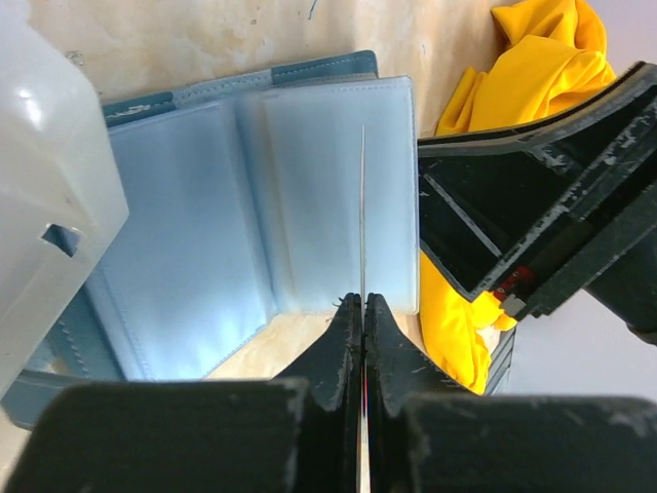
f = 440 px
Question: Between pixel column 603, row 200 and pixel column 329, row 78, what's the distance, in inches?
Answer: around 4.5 in

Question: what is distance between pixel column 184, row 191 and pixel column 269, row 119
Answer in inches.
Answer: around 1.6 in

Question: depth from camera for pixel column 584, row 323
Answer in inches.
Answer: around 24.3 in

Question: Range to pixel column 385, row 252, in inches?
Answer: around 6.8 in

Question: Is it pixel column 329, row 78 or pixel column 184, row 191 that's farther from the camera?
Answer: pixel column 329, row 78

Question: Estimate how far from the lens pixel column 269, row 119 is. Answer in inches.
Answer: around 6.4 in

